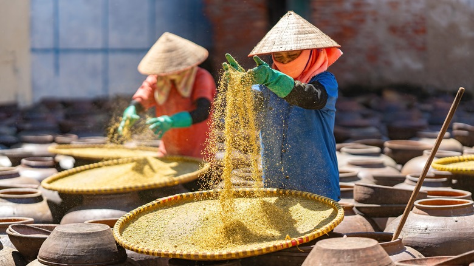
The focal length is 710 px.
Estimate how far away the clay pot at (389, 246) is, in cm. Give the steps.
Endpoints: (346, 234), (424, 256)
True span ≈ 37.6 cm
Apparent span = √((424 − 346)² + (256 − 234)²) = 81 px
Depth = focal length × true span ÷ apparent span = 710 × 37.6 ÷ 81 = 329.6 cm
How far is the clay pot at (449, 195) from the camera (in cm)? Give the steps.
Endpoints: (427, 192), (471, 195)
True span ≈ 28.2 cm
Apparent span = √((471 − 427)² + (195 − 192)²) = 44 px
Depth = focal length × true span ÷ apparent span = 710 × 28.2 ÷ 44 = 455.0 cm
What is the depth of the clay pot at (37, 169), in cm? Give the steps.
Endpoints: (18, 169), (57, 169)
True span ≈ 33.7 cm
Apparent span = 57 − 18 = 39 px
Depth = focal length × true span ÷ apparent span = 710 × 33.7 ÷ 39 = 613.5 cm
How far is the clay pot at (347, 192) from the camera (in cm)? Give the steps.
Endpoints: (346, 182), (346, 202)
True span ≈ 12.9 cm
Apparent span = 202 − 182 = 20 px
Depth = focal length × true span ÷ apparent span = 710 × 12.9 ÷ 20 = 457.9 cm
